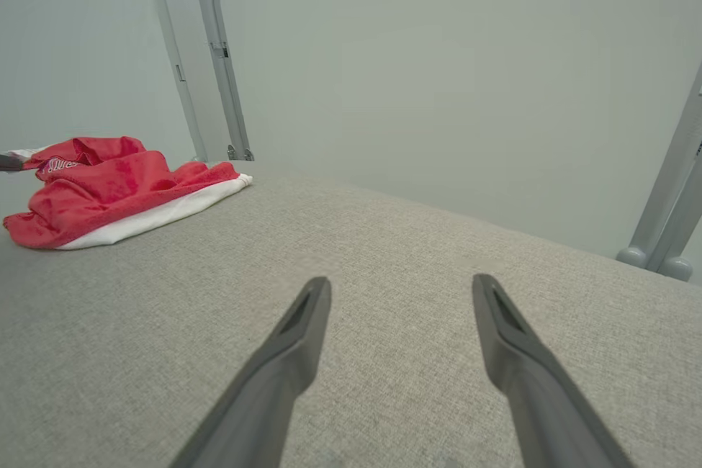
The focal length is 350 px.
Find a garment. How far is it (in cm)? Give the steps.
Pixel: (88, 177)
Endpoints: (35, 194), (239, 190)
Apparent span = sqrt((239 - 35)^2 + (194 - 190)^2) = 204 px
Physical span: about 20.7 cm
Distance from the camera = focal length * physical span / apparent span = 350 * 20.7 / 204 = 35.5 cm
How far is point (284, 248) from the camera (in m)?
0.296
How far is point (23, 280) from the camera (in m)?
0.270
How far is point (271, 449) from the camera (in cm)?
6.6
